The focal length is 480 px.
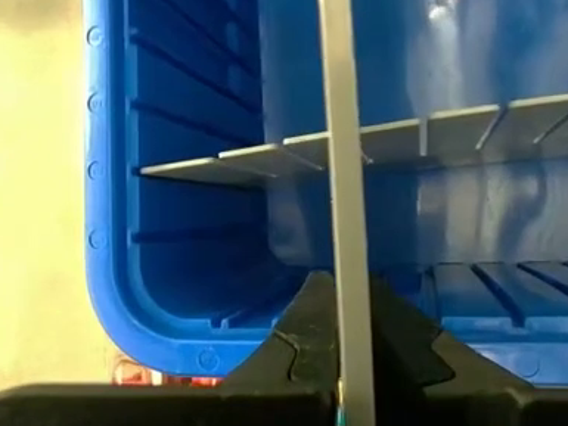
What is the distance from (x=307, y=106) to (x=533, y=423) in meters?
0.343

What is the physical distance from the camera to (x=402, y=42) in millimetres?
352

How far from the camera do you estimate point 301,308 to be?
0.269ft

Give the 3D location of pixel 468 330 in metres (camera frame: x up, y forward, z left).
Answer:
(-0.045, 0.180, -0.071)

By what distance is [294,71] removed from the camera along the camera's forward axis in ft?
1.206

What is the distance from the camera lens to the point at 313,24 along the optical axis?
0.363 meters

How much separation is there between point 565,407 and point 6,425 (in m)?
0.041

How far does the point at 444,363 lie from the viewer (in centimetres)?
6.3

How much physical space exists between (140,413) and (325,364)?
0.034 m

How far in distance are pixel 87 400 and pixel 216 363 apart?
16.7 centimetres

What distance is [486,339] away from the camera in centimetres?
17.7

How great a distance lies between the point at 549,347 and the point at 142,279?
16.9 cm

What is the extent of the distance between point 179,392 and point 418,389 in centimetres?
3.5

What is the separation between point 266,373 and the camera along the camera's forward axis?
0.061m

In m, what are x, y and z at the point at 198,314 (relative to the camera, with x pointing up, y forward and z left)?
(-0.046, 0.217, 0.038)

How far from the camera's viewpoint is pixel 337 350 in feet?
0.226

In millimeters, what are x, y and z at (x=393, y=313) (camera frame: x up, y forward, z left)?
(-17, 80, -18)

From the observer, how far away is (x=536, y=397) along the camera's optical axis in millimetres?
35
